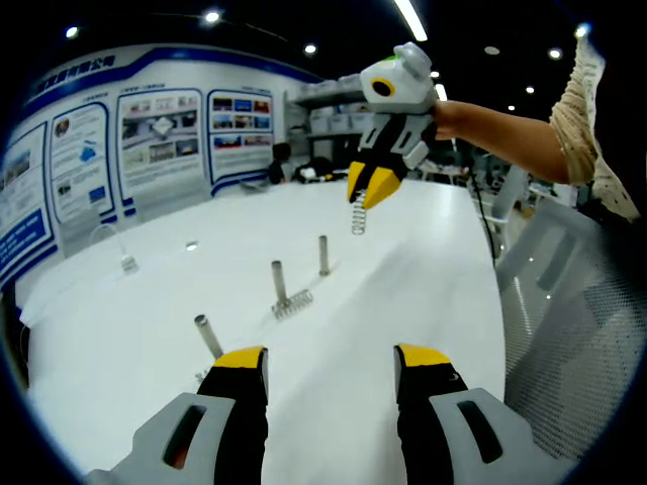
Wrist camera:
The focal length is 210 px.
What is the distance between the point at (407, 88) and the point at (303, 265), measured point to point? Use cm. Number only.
28.5
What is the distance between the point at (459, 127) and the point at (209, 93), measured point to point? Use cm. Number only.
244.5
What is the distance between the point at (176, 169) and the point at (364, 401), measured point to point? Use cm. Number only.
225.9
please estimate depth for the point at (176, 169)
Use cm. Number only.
160.0
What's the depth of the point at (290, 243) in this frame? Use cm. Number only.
42.6
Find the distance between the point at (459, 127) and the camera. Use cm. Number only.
21.3
